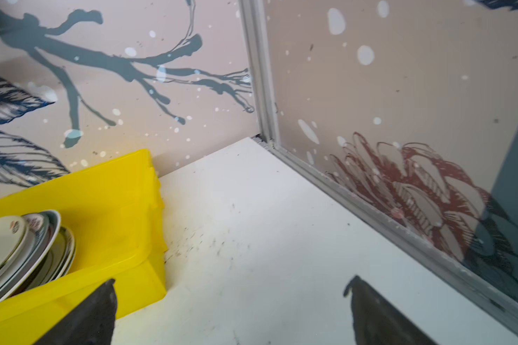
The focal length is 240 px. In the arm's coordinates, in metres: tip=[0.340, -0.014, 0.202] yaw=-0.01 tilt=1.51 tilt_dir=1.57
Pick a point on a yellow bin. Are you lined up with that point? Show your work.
Yellow bin: pixel (106, 199)
Spot straight below the gripper: below the image
Error right in the image: about -0.287 m
Error up in the image: about 0.299 m
Image right, in the arm's axes = (cos(yaw), sin(yaw)) = (cos(-0.01), sin(-0.01)) = (1.000, -0.010)
Image up, in the arm's axes = (-sin(yaw), cos(yaw)) = (0.010, 1.000)
Move = error right * image right + error up * image up = -0.287 * (1.000, -0.010) + 0.299 * (0.010, 1.000) = (-0.284, 0.302) m
Target = tip + move = (0.340, -0.014) + (-0.284, 0.302) = (0.056, 0.288) m
Distance to move = sqrt((-0.284)^2 + 0.302^2) = 0.415 m
Lined up (within 0.02 m)? 0.415 >= 0.02, so no
